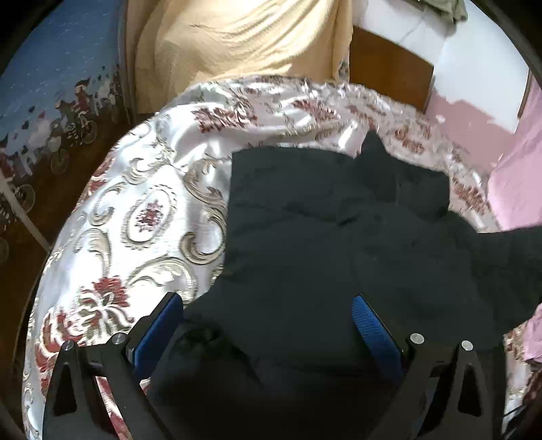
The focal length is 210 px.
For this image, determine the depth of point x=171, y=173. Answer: Estimated at 24 cm.
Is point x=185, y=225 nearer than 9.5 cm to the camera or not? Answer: nope
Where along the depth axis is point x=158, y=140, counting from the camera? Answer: Somewhere near 28 cm.
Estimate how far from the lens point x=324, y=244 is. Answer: Looks like 18 cm.
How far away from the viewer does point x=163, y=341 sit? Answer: Somewhere near 8 cm.
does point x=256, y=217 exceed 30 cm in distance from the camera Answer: nope
